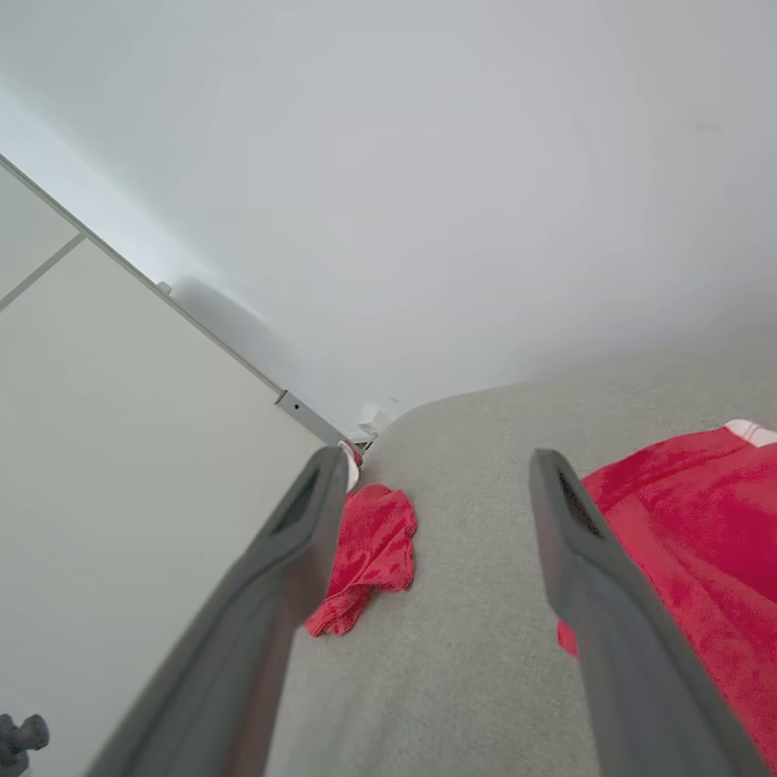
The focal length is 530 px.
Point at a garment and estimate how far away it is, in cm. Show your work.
Location: (373, 562)
Endpoints: (350, 628), (395, 491)
Size in pixels = √((395 - 350)² + (628 - 491)²) = 144 px
Physical size ≈ 13.6 cm
Distance from the camera = focal length · physical size / size in pixels = 530 · 13.6 / 144 = 50.1 cm
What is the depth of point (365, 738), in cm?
38.7
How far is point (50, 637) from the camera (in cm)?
74.5
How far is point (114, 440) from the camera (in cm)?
84.8
